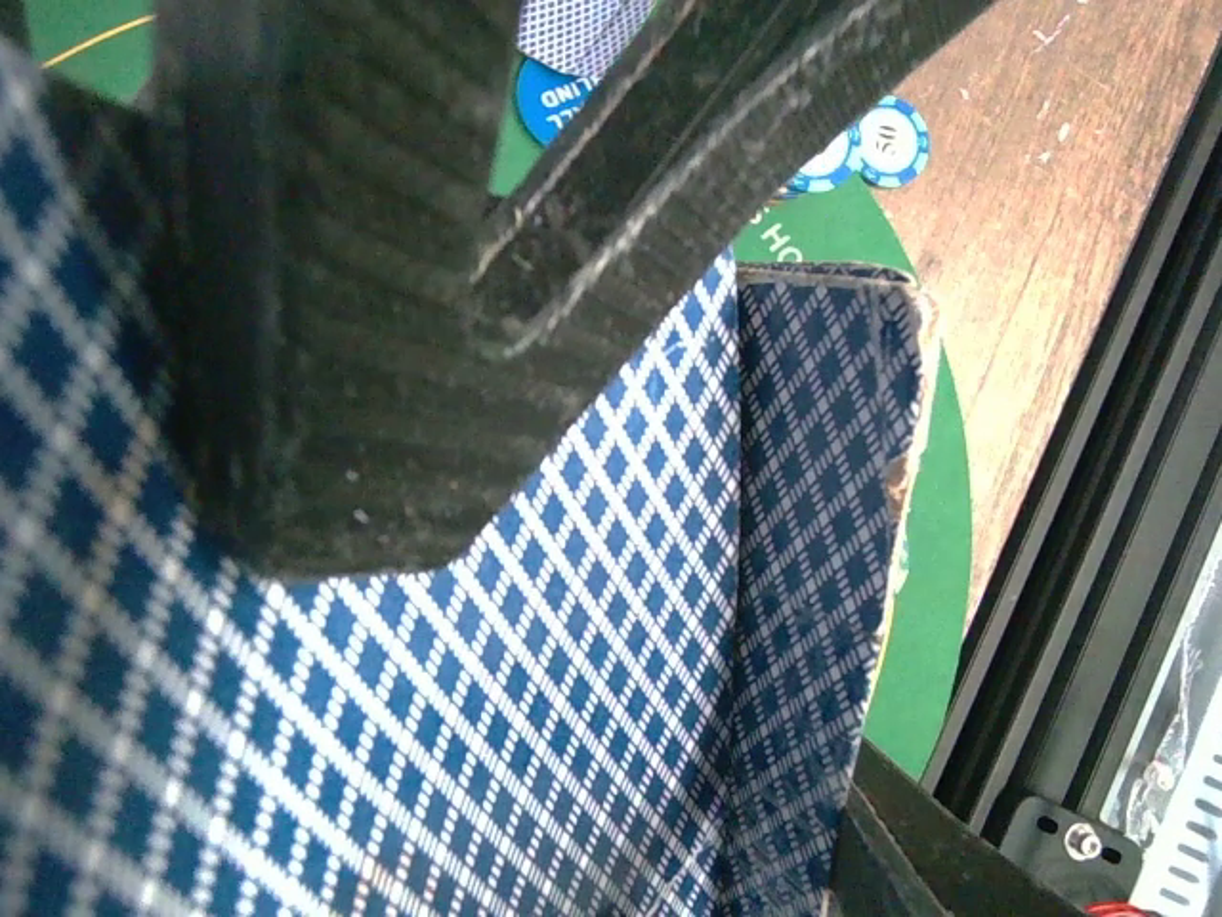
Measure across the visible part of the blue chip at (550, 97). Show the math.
Physical span ≈ 2.9 cm
Edges: (537, 140), (558, 73)
Span in the image = sqrt((558 - 537)^2 + (140 - 73)^2) = 70 px
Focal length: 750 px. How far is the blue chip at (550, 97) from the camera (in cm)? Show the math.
Distance from the camera = focal length * physical span / span in the image = 750 * 2.9 / 70 = 31.1 cm
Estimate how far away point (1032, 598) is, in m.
0.344
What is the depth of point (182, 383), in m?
0.035
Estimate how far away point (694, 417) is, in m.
0.065
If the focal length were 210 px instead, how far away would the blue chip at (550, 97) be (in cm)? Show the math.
Distance from the camera = focal length * physical span / span in the image = 210 * 2.9 / 70 = 8.7 cm
